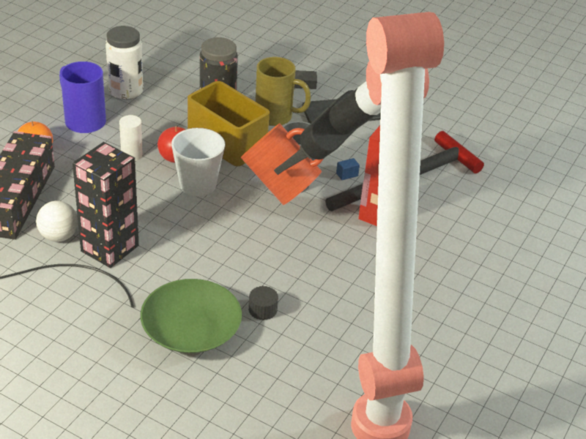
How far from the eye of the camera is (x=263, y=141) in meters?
1.697

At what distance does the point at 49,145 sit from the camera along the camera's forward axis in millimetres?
1835

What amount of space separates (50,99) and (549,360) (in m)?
1.057

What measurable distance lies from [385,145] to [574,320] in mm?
604

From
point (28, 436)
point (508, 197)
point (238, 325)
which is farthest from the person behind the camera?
point (508, 197)

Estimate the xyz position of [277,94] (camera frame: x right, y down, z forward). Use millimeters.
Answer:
(-29, -234, 1970)

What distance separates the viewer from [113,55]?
78.14 inches

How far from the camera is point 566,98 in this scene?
215.4 centimetres

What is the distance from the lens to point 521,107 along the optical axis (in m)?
2.117

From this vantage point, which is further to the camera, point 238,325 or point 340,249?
point 340,249

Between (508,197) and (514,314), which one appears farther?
(508,197)

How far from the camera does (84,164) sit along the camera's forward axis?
1.600 metres

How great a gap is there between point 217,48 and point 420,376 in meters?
0.864

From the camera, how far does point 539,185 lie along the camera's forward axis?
1931 millimetres

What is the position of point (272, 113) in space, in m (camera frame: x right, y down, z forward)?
(-0.038, -0.202, 1.998)

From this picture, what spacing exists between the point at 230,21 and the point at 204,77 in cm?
32.2

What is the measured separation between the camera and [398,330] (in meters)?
1.353
